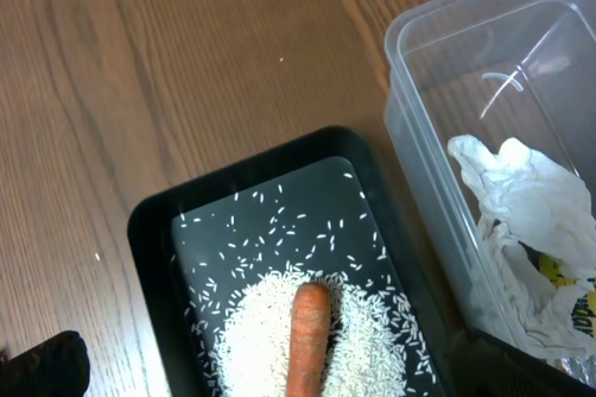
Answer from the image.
> hmm, the carrot at (311, 310)... left of my hand or right?
Right.
> hmm, the black tray at (322, 167)... left of my hand or right?
Right.
> How far past the fingertips, in the pointing direction, is the carrot at (311, 310)?
139 millimetres.
> 500 millimetres forward along the gripper axis — would that still leave it short of the black tray at (322, 167)?
No.
